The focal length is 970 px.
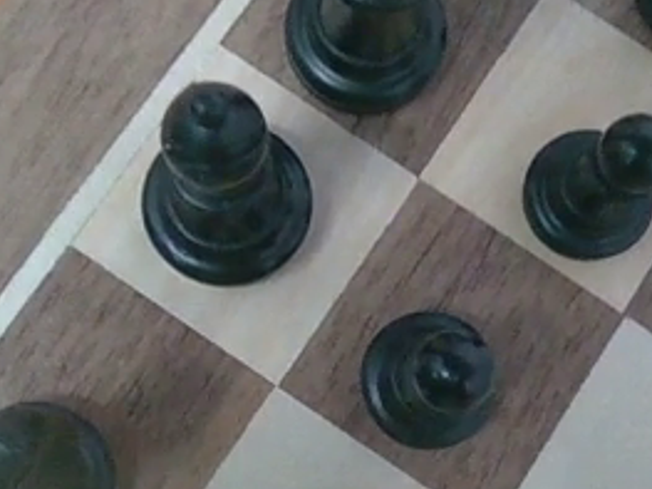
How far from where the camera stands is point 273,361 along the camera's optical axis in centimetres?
11.4

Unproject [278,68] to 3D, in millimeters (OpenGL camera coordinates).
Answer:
(-6, 22, -121)

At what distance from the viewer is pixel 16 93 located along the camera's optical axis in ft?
0.392

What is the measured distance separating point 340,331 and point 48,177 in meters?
0.040

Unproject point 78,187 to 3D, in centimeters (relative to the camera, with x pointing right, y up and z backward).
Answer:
(-3.0, 0.7, -11.7)

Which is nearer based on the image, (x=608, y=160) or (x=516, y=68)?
(x=608, y=160)

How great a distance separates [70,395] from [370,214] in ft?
0.136

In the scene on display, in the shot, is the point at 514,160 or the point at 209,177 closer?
the point at 209,177

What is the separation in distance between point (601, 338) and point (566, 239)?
0.013 metres

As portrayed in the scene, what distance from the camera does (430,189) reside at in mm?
119

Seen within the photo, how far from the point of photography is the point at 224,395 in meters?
0.113

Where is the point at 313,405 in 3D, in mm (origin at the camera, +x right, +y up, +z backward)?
(-1, -19, -114)

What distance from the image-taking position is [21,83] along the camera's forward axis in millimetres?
120

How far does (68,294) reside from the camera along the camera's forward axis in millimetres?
115

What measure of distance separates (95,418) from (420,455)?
1.50 inches

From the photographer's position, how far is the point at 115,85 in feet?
0.394

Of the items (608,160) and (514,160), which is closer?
(608,160)

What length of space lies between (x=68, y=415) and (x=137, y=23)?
0.159ft

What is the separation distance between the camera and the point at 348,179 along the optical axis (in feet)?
0.390

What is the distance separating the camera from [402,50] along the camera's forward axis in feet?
0.368
